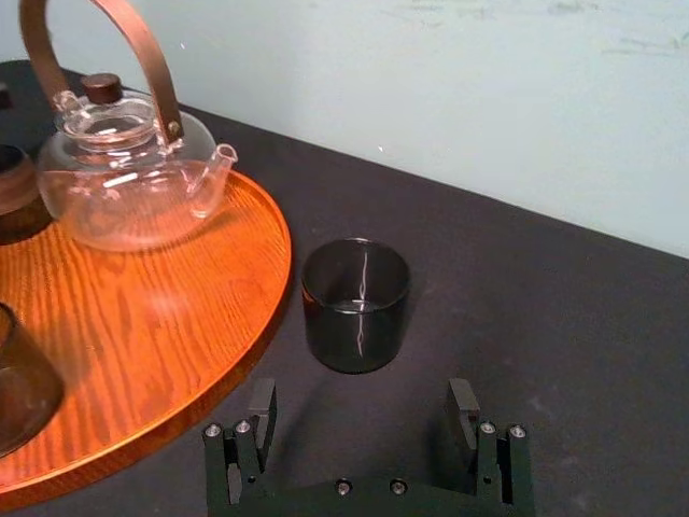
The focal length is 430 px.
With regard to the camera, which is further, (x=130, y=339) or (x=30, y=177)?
(x=30, y=177)

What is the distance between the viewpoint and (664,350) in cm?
28.1

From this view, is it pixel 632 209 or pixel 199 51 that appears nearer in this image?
pixel 632 209

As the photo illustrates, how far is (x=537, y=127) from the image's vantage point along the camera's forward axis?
1.196 ft

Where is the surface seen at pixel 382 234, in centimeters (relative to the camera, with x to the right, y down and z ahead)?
(3.1, -2.7, 37.5)

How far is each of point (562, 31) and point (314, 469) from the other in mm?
348

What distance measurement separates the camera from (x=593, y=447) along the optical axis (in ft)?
0.761

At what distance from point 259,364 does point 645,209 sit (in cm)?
33.9

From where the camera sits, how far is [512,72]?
1.147 ft

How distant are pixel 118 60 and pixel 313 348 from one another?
1.981ft

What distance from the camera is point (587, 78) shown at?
1.064ft

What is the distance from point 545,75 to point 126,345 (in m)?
0.374

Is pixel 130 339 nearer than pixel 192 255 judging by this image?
Yes

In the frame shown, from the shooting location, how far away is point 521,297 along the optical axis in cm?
31.7

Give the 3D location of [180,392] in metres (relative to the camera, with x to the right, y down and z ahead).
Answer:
(-0.100, 0.077, 0.254)

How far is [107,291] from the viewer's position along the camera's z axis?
31.7 cm

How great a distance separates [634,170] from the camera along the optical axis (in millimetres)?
344
